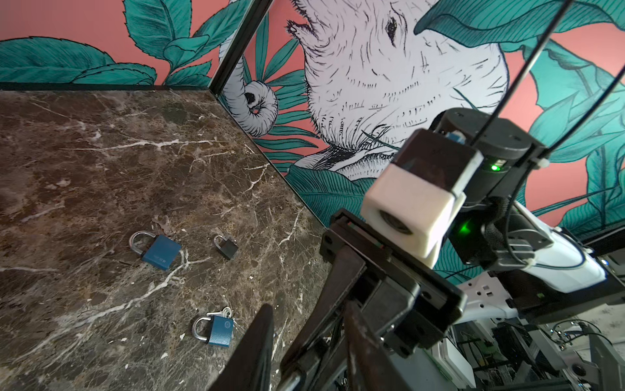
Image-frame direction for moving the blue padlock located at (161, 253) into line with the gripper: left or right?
Right.
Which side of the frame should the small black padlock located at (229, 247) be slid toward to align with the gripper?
Right.
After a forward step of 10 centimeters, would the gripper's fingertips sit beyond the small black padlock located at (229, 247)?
Nope.
